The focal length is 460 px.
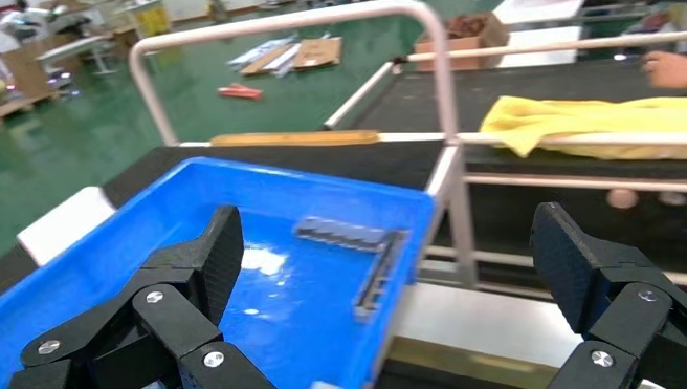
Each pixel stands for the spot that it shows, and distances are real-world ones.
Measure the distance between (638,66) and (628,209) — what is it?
0.440 meters

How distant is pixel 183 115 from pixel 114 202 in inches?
161.62

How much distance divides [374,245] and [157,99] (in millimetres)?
738

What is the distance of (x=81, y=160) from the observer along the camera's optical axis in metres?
4.307

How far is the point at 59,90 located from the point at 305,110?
12.236 feet

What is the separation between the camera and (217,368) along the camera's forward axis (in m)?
0.085

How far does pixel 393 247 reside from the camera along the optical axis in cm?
52.3

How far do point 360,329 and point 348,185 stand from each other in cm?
18.5

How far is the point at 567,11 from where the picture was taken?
2903mm

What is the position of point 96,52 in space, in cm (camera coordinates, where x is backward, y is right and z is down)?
(-670.1, -357.5, -205.3)

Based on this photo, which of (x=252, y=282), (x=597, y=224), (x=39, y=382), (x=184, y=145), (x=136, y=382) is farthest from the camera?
(x=597, y=224)

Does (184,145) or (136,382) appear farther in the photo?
(184,145)

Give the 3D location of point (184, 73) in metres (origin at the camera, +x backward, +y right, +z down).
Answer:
(-5.798, -1.994, -1.517)

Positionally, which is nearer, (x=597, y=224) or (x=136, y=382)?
(x=136, y=382)

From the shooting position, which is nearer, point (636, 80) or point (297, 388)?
point (297, 388)

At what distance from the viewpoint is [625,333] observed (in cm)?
8.8

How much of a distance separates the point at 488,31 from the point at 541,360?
146.1 centimetres

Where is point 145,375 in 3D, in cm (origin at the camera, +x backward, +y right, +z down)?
(-10.6, -4.6, 4.2)

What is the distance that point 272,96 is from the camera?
480.2 centimetres

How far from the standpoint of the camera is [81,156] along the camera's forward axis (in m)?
4.385

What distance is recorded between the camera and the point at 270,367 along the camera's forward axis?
0.431 m

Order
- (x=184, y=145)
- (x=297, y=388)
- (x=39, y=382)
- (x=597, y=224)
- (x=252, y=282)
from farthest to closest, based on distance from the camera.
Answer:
(x=597, y=224) > (x=184, y=145) > (x=252, y=282) > (x=297, y=388) > (x=39, y=382)

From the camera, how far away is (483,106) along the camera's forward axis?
135.7 cm
